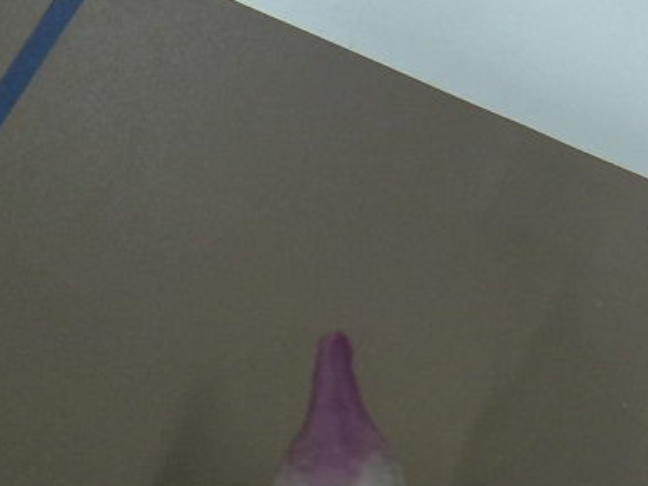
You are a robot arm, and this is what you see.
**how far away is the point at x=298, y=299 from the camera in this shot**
25.4 cm

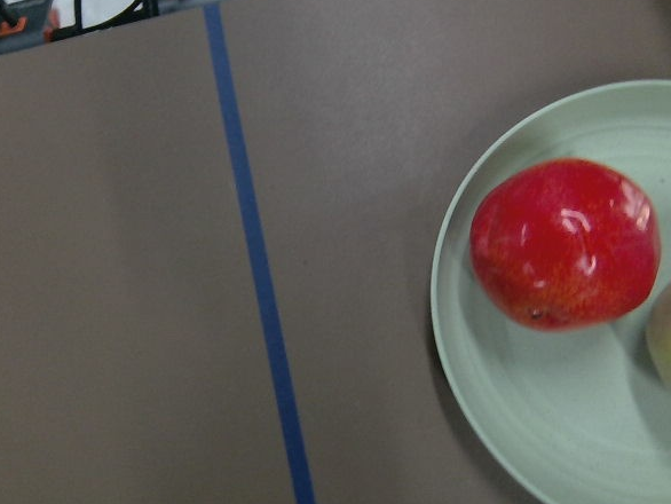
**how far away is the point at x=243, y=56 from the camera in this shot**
31.3 cm

